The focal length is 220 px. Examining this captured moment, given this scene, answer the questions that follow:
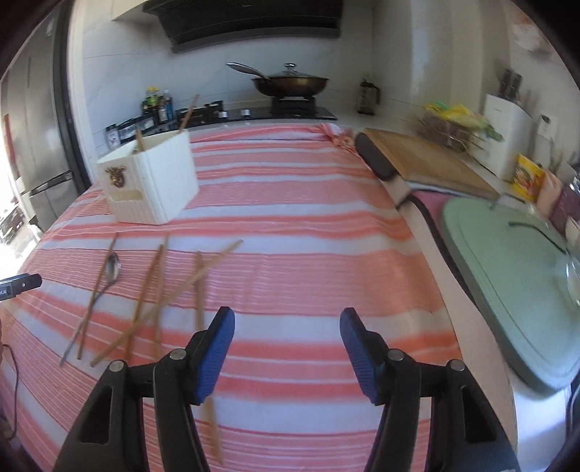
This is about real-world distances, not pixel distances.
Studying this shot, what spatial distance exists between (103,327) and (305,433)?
233 millimetres

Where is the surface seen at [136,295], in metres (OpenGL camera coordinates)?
(-0.176, -0.052, -0.215)

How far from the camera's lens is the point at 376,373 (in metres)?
0.065

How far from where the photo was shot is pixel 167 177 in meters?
0.290

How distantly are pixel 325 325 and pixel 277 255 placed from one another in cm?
10.3

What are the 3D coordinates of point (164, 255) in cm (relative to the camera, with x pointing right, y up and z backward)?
(-15.9, -0.5, -26.2)

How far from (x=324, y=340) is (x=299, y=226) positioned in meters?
0.160

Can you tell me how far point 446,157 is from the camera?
0.365 metres

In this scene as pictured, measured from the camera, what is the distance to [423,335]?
164 mm

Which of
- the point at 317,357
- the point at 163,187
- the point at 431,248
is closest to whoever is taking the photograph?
the point at 317,357

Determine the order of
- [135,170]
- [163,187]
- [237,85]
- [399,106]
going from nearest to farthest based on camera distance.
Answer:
1. [135,170]
2. [163,187]
3. [399,106]
4. [237,85]

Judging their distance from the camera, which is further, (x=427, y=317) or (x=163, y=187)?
(x=163, y=187)

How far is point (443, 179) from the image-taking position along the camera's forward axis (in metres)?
0.266

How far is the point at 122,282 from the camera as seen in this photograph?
22.7cm

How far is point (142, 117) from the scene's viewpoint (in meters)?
0.780

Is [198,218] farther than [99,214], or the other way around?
[99,214]

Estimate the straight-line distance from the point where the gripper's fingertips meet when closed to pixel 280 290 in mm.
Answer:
95

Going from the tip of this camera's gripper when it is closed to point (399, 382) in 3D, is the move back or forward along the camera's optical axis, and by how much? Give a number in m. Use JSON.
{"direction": "back", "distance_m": 0.072}

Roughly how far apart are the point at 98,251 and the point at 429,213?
0.484 m

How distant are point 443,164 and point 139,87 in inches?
55.01

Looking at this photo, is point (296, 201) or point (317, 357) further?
point (296, 201)

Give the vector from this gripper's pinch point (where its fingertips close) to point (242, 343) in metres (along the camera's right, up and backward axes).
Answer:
(-0.039, -0.044, -0.052)

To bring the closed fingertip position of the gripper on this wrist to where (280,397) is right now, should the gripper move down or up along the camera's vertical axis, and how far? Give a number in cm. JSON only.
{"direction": "down", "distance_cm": 7.6}

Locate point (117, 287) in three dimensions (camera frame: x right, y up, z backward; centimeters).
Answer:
(-21.2, -4.6, -22.1)

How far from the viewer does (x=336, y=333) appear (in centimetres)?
18.6

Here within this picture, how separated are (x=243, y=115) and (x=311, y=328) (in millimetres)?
784

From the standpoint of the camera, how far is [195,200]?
36.3cm
